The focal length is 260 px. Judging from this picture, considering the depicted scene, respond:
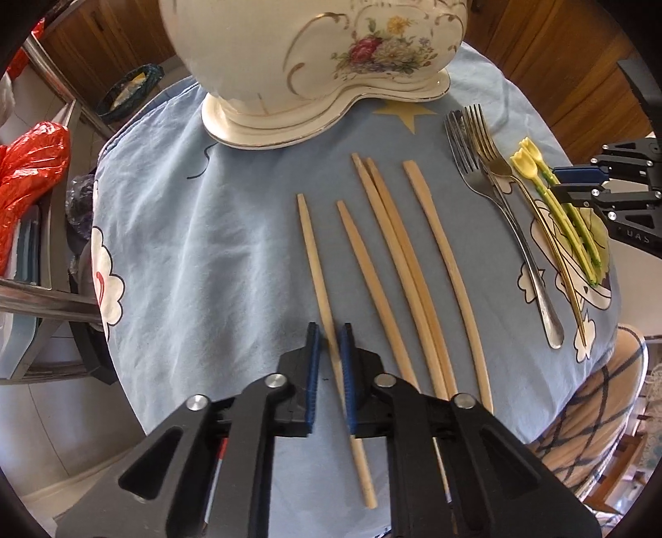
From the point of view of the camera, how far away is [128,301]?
0.125 metres

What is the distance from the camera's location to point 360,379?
0.257 ft

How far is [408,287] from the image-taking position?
12.9cm

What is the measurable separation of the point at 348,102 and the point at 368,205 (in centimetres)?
6.8

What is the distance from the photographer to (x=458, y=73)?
16.9cm

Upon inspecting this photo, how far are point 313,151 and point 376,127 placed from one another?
49mm

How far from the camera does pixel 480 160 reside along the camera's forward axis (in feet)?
0.490

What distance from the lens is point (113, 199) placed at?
128 mm

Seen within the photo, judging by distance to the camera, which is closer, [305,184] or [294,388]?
[294,388]

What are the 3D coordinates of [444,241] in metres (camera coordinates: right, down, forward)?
(0.067, -0.017, 0.134)

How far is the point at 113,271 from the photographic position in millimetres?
126

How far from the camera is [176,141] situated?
0.141m

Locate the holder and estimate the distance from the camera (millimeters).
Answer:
(315, 62), 84 millimeters

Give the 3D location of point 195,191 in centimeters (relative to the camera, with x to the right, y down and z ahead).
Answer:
(-8.0, -4.8, 13.4)

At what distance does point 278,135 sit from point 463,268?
13.0cm

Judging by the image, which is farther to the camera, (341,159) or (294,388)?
(341,159)

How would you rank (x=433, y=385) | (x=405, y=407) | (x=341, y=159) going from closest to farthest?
(x=405, y=407) < (x=433, y=385) < (x=341, y=159)

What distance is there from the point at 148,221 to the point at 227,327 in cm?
8.6

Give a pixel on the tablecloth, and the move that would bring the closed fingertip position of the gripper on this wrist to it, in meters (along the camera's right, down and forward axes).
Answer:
(174, 215), offset (-0.092, -0.068, 0.001)
